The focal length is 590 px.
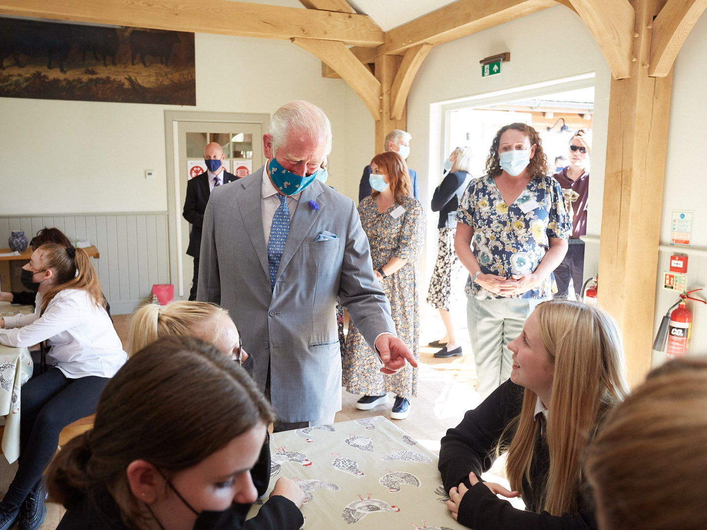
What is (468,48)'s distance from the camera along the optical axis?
465cm

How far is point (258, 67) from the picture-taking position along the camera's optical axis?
21.8ft

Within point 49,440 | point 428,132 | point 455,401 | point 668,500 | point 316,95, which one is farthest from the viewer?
point 316,95

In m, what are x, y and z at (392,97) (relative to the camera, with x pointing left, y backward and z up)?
(-0.36, -5.49, 1.57)

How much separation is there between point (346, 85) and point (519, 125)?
4.57 meters

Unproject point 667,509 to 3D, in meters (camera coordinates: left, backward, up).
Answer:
(-0.25, -0.46, -0.19)

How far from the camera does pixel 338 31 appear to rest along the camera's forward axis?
5073 millimetres

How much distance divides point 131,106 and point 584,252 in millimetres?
4809

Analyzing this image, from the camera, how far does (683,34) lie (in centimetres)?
285

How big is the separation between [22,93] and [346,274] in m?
5.36

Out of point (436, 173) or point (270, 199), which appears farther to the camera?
point (436, 173)

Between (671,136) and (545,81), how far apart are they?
3.41 feet

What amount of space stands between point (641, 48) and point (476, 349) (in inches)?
68.4

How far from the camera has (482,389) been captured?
9.46 feet

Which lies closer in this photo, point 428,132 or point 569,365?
point 569,365

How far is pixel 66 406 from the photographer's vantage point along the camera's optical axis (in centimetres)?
239

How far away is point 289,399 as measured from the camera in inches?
71.6

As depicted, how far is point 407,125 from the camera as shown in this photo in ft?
18.3

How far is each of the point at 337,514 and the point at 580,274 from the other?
10.8 ft

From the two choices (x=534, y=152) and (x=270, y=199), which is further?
(x=534, y=152)

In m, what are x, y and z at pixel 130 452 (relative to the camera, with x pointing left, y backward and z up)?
(0.31, -0.80, -0.26)

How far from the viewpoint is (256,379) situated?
5.92 feet

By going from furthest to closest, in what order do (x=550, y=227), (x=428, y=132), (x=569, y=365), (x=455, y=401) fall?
(x=428, y=132)
(x=455, y=401)
(x=550, y=227)
(x=569, y=365)
